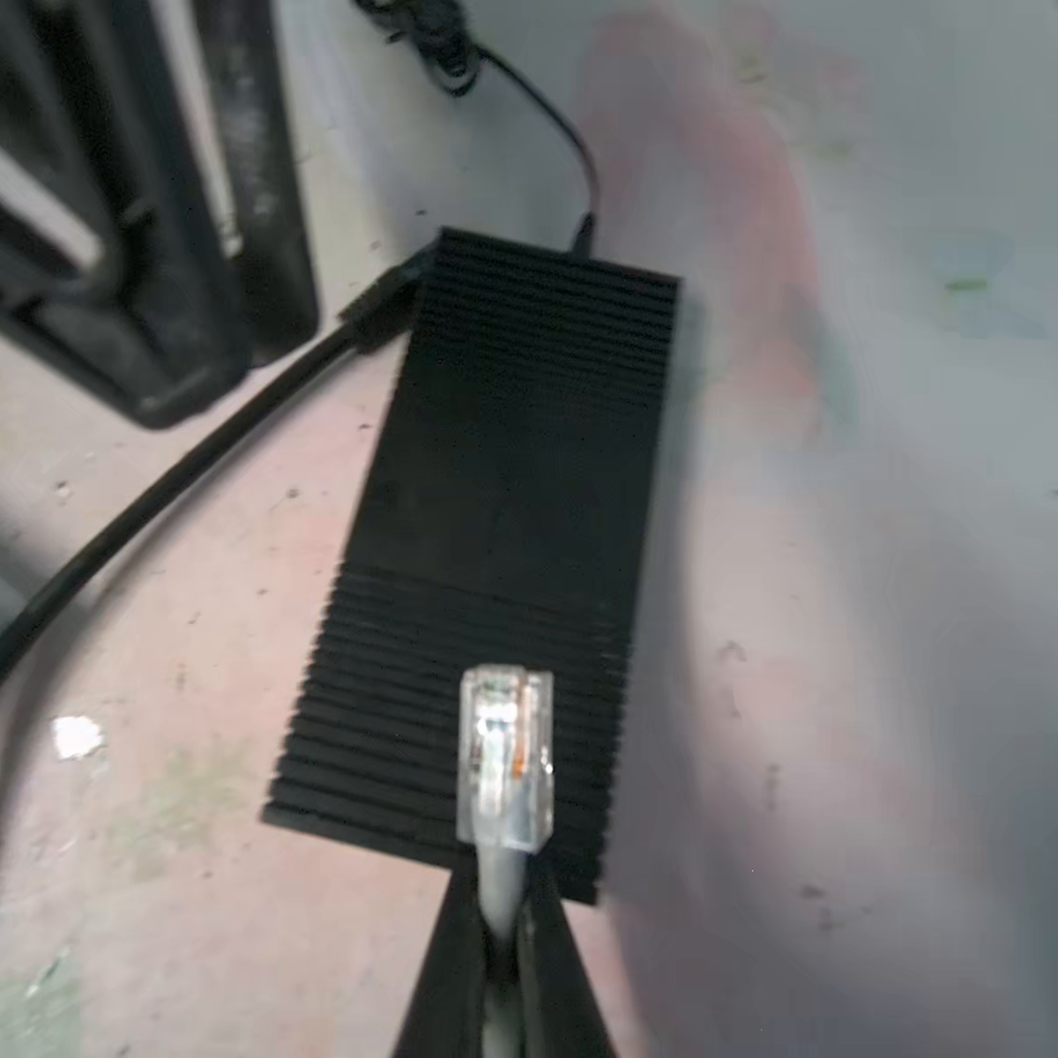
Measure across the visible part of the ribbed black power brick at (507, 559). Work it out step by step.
True size: about 6.7 cm
Edges: (355, 521), (635, 591)
Size in pixels = sqrt((635 - 355)^2 + (591 - 521)^2) = 289 px
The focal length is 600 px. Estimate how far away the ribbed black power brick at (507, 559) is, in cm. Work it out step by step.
Distance from the camera = focal length * true size / size in pixels = 600 * 6.7 / 289 = 13.9 cm
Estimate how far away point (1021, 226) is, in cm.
20.6
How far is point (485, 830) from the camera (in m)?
0.077
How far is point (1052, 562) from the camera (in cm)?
16.6
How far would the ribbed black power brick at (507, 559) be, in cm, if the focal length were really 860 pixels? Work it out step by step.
Distance from the camera = focal length * true size / size in pixels = 860 * 6.7 / 289 = 19.9 cm
